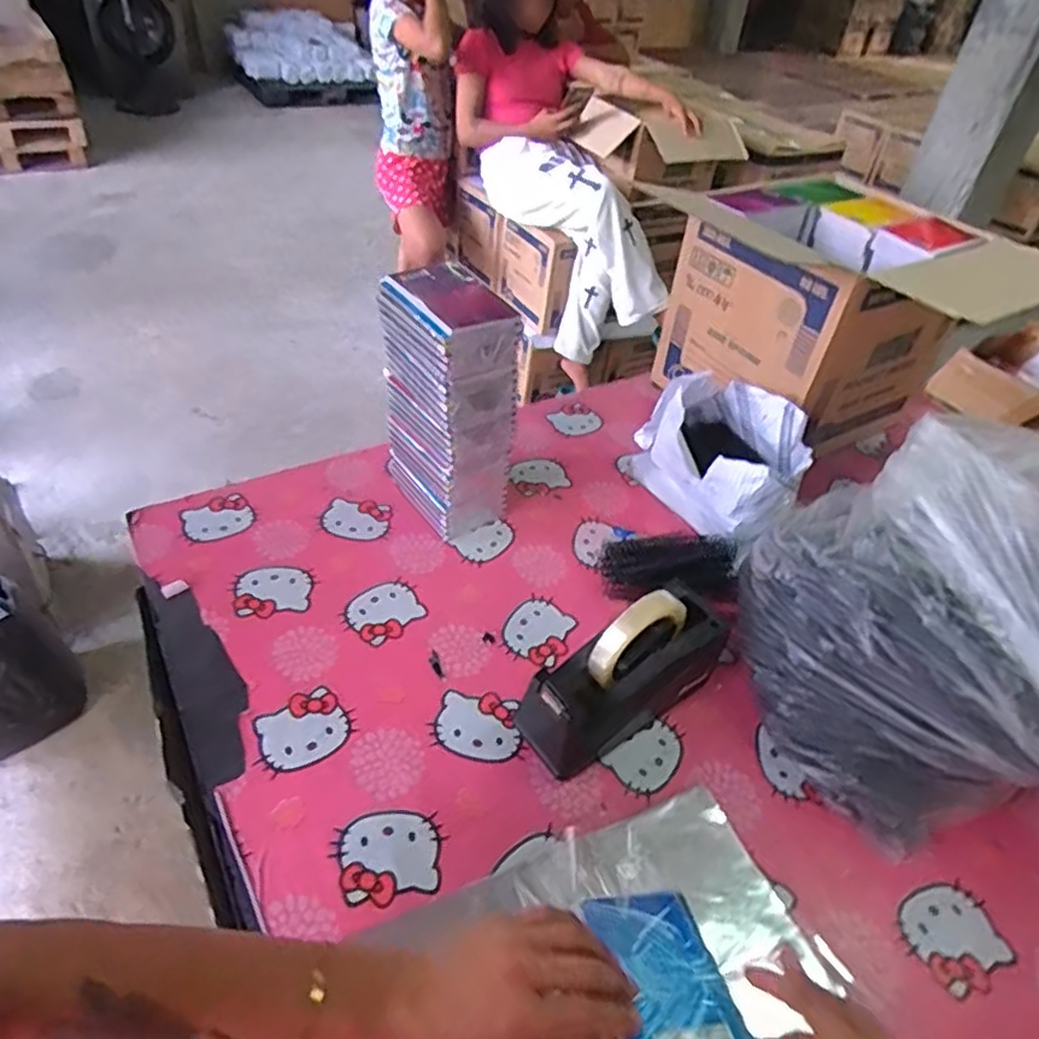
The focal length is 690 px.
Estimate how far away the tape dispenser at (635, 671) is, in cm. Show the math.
Edges: (531, 749), (717, 613)
Physical size ≈ 21.6 cm
Apparent size = √((717 - 531)² + (749 - 613)²) = 230 px
Distance = focal length · physical size / apparent size = 690 · 21.6 / 230 = 64.8 cm
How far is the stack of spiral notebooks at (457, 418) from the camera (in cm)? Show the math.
Edges: (442, 263), (459, 537)
Physical size ≈ 31.3 cm
Apparent size = √((459 - 442)² + (537 - 263)²) = 275 px
Distance = focal length · physical size / apparent size = 690 · 31.3 / 275 = 78.5 cm
